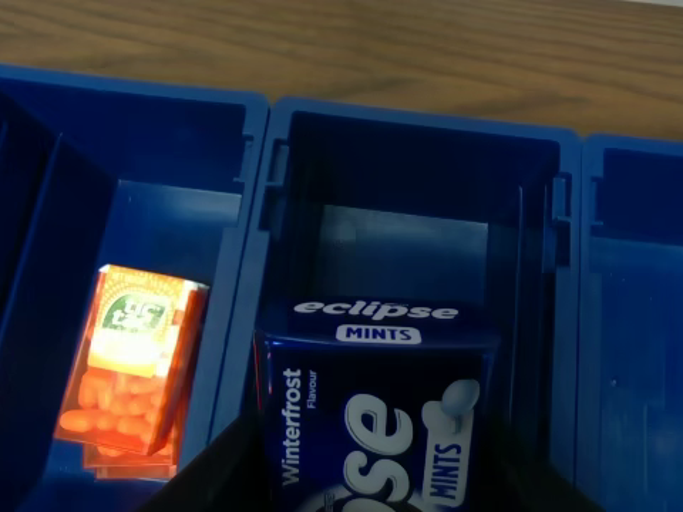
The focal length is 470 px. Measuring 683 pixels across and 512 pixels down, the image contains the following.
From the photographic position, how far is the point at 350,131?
0.158 meters

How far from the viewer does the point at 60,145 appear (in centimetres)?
18.9

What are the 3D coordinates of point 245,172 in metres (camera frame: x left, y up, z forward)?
(0.030, 0.026, 0.151)

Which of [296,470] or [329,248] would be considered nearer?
[296,470]

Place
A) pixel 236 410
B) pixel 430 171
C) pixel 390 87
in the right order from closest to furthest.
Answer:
pixel 236 410
pixel 430 171
pixel 390 87

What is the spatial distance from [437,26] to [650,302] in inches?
7.06

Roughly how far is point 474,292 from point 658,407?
3.73 inches

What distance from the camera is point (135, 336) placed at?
0.172 meters

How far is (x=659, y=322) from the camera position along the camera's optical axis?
0.664 feet

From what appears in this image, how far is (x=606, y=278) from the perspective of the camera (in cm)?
20.9

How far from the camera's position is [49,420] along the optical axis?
0.658ft

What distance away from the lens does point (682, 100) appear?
9.25 inches

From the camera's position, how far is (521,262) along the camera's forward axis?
0.549ft

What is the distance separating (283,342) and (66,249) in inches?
6.70

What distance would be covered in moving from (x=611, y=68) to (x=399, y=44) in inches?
4.54

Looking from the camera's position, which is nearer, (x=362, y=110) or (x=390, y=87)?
(x=362, y=110)

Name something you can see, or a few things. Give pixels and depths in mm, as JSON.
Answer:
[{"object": "blue mint box", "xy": [376, 406], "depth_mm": 67}]

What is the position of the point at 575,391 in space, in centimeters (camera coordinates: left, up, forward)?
(-6.6, -3.8, 12.6)
